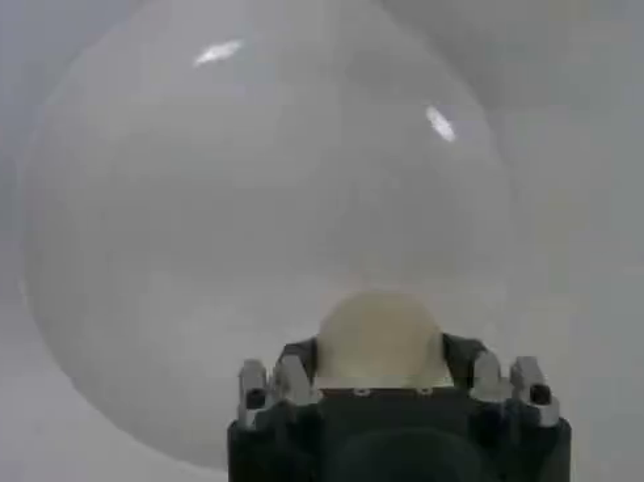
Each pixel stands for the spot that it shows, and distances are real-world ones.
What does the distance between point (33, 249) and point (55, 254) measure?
11mm

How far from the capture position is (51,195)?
25.5 cm

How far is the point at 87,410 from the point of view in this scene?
0.912 ft

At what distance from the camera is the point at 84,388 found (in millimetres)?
264

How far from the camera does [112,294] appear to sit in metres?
0.273

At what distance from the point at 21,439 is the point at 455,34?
1.287 feet

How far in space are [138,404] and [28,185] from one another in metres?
0.142

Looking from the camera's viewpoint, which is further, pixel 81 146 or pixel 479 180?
pixel 479 180

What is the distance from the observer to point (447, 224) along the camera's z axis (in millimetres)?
305

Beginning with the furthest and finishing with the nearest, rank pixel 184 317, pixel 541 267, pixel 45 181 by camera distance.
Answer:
1. pixel 541 267
2. pixel 184 317
3. pixel 45 181

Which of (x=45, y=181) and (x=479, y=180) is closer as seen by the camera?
(x=45, y=181)

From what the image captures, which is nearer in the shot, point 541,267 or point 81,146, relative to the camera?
point 81,146

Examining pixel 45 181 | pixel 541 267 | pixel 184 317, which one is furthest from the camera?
pixel 541 267

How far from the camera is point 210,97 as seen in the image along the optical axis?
10.77 inches

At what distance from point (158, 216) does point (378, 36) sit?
0.593 feet

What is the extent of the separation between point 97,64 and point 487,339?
1.032 ft

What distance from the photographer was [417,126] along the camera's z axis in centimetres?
29.4

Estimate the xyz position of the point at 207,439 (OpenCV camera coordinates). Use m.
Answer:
(-0.073, 0.128, 0.281)

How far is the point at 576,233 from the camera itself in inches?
13.16

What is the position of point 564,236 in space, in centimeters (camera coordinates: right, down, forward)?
(19.9, -0.4, 33.2)

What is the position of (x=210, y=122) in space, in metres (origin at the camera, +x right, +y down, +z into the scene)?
(-0.069, -0.074, 0.276)

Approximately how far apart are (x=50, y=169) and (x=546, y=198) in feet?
1.114

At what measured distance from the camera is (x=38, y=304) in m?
0.262
